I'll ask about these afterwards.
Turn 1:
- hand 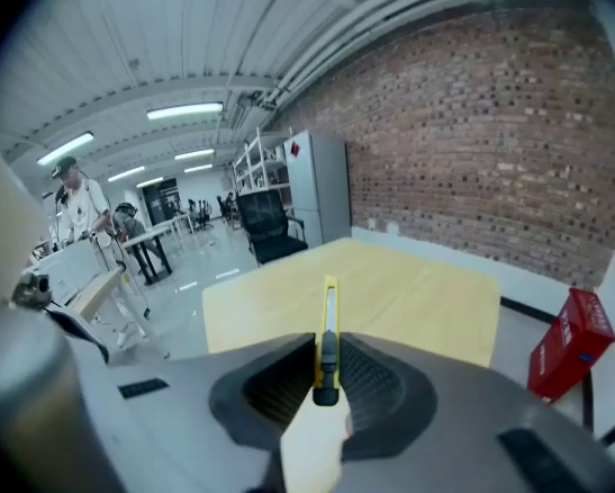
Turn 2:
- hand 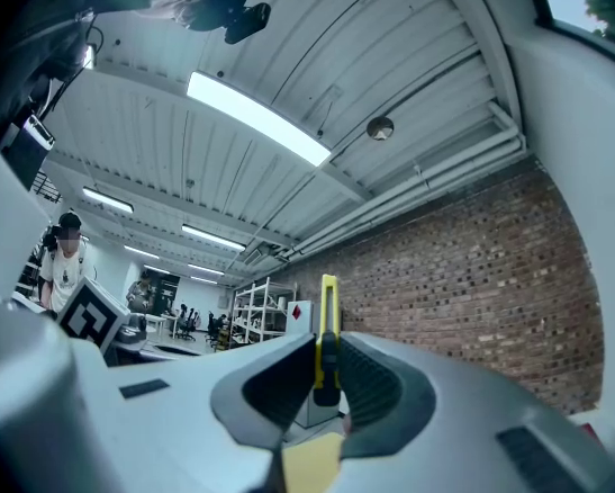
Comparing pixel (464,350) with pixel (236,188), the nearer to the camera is pixel (464,350).
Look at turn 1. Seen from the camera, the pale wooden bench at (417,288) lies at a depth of 0.33 meters.
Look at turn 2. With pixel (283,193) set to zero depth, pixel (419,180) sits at -0.96 meters.
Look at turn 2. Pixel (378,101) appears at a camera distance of 1.07 meters.
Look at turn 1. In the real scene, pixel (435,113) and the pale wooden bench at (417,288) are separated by 1.54 meters, point to point.
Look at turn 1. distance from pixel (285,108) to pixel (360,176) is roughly 2.17 meters
